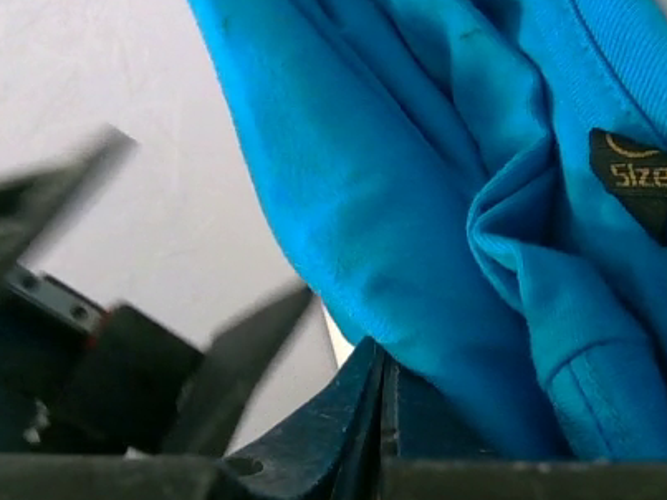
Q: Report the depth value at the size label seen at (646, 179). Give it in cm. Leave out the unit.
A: 9.1
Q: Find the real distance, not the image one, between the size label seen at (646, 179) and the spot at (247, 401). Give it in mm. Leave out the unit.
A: 167
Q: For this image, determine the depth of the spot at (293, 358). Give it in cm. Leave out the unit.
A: 63.1
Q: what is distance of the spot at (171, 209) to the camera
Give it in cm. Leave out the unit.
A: 59.4
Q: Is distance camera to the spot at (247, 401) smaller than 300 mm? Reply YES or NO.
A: YES.
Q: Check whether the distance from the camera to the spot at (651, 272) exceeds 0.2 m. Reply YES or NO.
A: NO.
